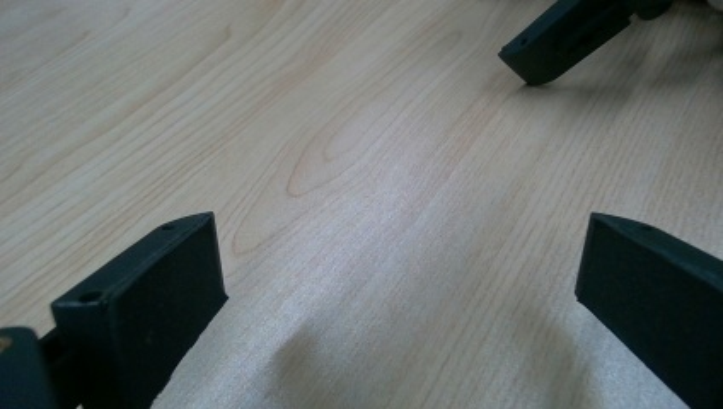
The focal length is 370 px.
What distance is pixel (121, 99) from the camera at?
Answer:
roughly 199 millimeters
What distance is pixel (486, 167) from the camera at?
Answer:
roughly 138 millimeters
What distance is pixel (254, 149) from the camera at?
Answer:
roughly 162 millimeters
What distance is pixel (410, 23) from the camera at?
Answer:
roughly 205 millimeters
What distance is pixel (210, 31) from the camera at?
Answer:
roughly 230 millimeters
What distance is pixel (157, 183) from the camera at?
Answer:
roughly 157 millimeters
